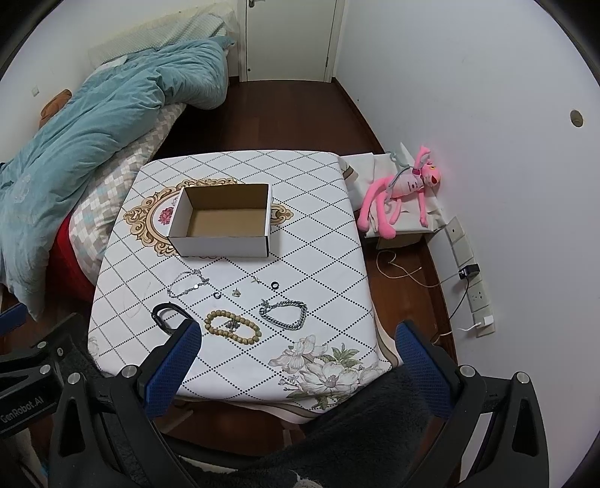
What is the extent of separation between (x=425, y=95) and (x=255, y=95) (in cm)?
148.6

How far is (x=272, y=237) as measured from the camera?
1.480 feet

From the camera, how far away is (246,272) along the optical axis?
0.41 metres

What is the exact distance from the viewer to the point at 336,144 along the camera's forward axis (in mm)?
1345

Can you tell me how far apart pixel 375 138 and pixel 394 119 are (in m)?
0.29

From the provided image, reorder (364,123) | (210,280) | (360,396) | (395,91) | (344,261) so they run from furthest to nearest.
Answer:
1. (364,123)
2. (395,91)
3. (344,261)
4. (210,280)
5. (360,396)

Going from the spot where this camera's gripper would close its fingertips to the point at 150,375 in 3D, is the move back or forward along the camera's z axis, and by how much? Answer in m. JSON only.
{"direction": "back", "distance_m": 0.067}

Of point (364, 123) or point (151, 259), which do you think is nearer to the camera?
point (151, 259)

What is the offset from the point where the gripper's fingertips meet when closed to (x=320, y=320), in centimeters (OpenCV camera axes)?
(3.6, 7.4, 25.2)

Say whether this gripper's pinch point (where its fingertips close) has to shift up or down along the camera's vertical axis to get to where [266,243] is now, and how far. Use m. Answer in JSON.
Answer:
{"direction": "up", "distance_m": 0.056}

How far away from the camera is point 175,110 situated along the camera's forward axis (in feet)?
2.50

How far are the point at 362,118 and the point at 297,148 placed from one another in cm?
61.9

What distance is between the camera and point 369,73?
115.9 centimetres

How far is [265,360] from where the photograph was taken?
1.126ft

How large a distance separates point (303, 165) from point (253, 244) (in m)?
0.28

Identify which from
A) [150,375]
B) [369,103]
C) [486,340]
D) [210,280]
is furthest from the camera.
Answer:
[369,103]

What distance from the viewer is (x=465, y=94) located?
1.611ft

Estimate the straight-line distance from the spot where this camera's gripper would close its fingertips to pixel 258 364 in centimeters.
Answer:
25.9

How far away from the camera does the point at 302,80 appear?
1.90 meters

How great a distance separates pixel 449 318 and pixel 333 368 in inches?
27.21

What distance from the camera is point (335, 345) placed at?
14.29 inches

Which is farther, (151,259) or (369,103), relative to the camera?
(369,103)

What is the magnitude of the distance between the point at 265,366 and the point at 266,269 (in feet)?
0.56

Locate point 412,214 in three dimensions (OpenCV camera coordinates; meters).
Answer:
(0.461, -0.165, 0.846)

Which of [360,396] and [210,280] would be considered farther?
[210,280]

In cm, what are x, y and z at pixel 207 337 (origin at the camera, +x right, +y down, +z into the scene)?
(-15.3, 13.9, 35.0)

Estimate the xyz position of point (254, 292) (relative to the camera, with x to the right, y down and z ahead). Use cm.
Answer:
(-7.7, 6.6, 39.5)
